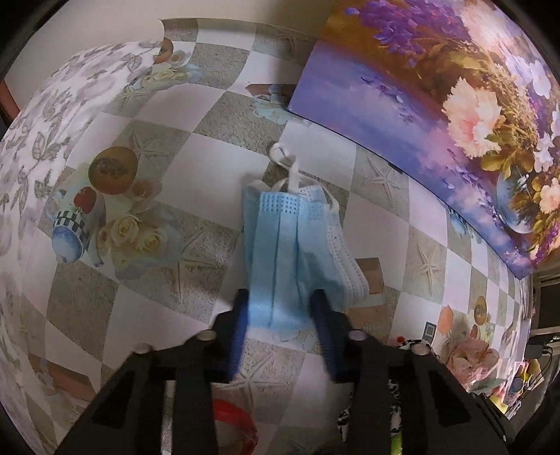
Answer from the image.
**Question:** Estimate the distance from the camera to the spot at (281, 214). Roughly is fine.
**Answer:** About 11 cm

**Question:** How far away from the viewer does the spot at (264, 196) sit? Roughly is fine.
**Answer:** About 12 cm

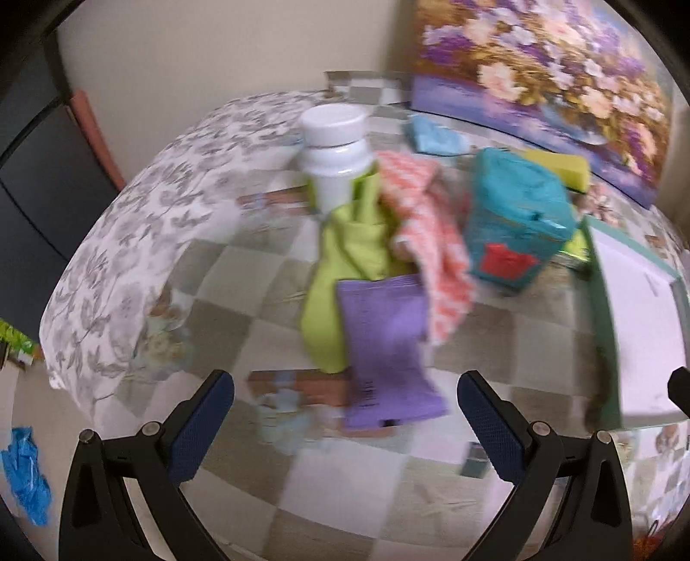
**Question:** Estimate the distance from the camera to the spot at (500, 228). Roughly is fine.
**Answer:** About 15 cm

**Question:** How far away from the viewer does the spot at (232, 100) sit? Roughly is fine.
**Answer:** About 51 cm

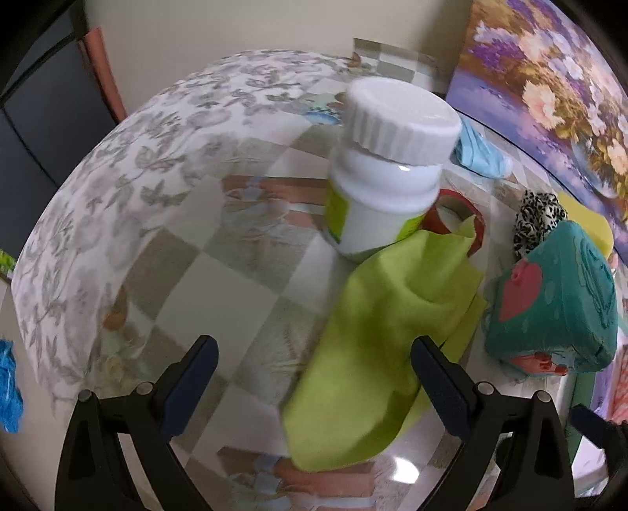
**Question:** Estimate the distance from the camera to the spot at (411, 232). Roughly is fine.
**Answer:** About 12 cm

**Question:** How far away from the viewer does the spot at (181, 454) sit? Roughly is fine.
**Answer:** About 10 cm

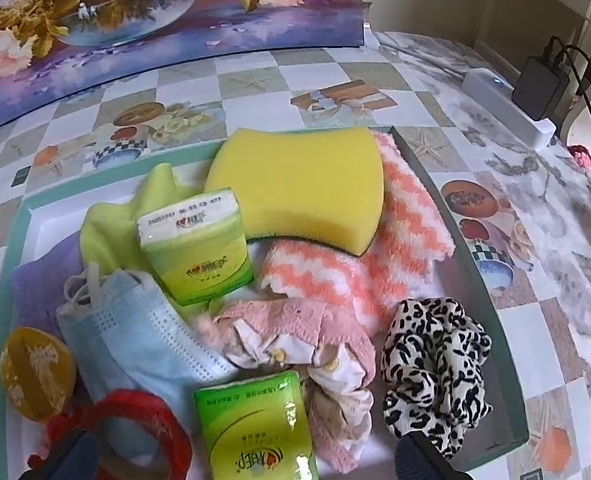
**Question:** Estimate the distance from the camera to the spot at (14, 277). Roughly is fine.
**Answer:** About 19 cm

**Question:** How far away from the viewer does the spot at (3, 141) sit? Roughly is fine.
**Answer:** About 33 cm

